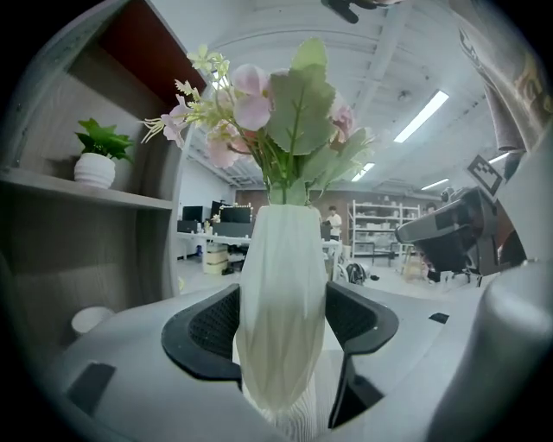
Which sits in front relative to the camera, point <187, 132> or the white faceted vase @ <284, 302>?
the white faceted vase @ <284, 302>
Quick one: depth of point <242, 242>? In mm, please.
around 2121 mm
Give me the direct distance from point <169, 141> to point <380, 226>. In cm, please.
around 536.3 cm
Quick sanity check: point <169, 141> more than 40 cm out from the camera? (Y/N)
N
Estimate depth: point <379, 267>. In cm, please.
around 291.5 cm
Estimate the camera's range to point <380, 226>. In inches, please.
around 155.3 in
